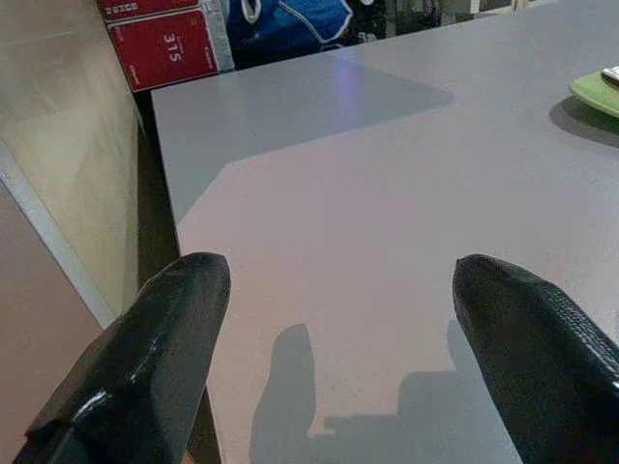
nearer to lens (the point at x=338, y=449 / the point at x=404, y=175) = point at x=338, y=449
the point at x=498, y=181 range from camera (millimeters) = 268
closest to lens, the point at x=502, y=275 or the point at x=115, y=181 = point at x=502, y=275
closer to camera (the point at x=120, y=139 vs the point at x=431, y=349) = point at x=431, y=349
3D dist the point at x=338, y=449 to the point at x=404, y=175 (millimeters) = 203
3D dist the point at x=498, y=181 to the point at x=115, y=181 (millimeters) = 313
